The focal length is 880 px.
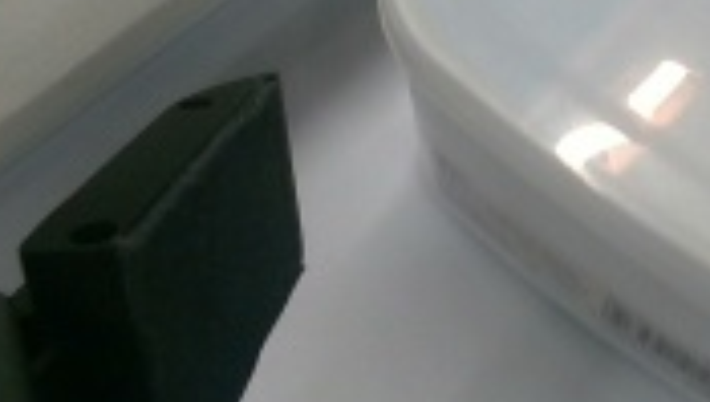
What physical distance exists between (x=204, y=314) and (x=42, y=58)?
0.129m

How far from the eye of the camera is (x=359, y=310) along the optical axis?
0.184 metres

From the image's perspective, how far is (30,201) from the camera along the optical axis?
20.4 cm

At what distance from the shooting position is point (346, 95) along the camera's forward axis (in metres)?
0.207

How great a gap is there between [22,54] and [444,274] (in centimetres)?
10.1

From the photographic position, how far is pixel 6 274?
196 millimetres

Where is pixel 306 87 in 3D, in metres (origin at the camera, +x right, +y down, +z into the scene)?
(-0.010, -0.026, 0.209)

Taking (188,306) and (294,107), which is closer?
(188,306)

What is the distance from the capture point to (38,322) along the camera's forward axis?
8.2cm

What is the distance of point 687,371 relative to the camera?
0.490 ft

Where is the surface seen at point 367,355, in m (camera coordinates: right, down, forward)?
(0.003, 0.030, 0.179)

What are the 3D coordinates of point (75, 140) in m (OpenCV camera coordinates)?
(-0.060, -0.014, 0.210)

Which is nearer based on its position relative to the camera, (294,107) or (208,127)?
(208,127)

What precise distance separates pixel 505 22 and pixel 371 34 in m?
0.085

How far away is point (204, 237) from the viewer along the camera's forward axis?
0.295ft

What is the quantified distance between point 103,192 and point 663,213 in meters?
0.071

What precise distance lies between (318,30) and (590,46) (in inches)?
3.92

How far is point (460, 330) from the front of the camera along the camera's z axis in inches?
7.05

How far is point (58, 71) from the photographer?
200mm
